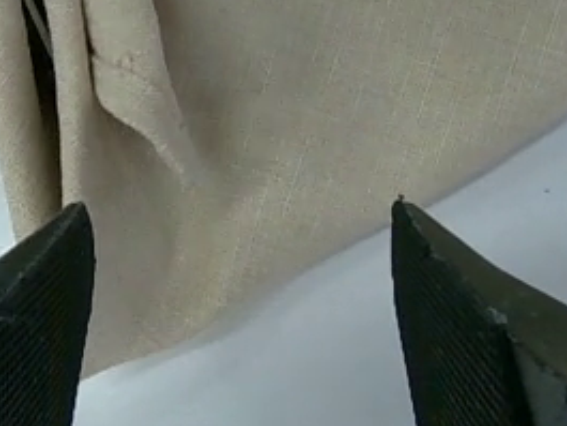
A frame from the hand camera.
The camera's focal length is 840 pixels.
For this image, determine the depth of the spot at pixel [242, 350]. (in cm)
23.8 cm.
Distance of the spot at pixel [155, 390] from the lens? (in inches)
9.4 in.
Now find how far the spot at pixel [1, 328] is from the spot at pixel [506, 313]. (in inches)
2.4 in.
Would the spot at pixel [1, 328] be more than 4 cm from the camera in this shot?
Yes.
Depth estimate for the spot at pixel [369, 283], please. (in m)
0.236 m.
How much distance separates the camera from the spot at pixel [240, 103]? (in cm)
22.7 cm.
